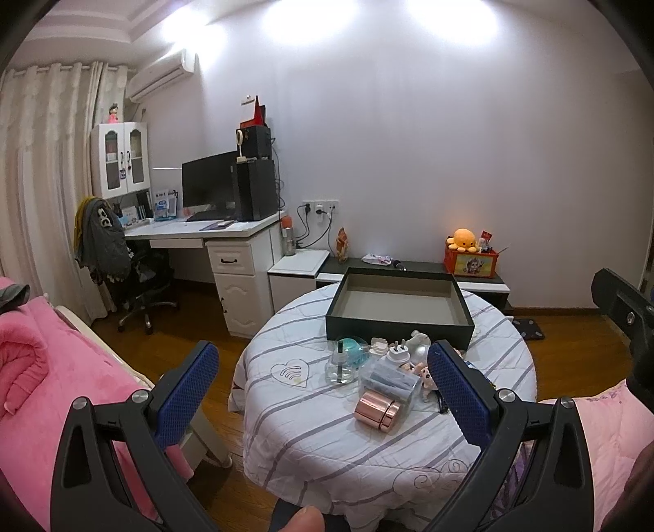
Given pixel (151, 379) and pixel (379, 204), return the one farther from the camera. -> pixel (379, 204)
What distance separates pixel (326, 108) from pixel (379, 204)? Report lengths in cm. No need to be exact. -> 73 cm
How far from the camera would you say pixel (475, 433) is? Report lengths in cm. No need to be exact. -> 6 cm
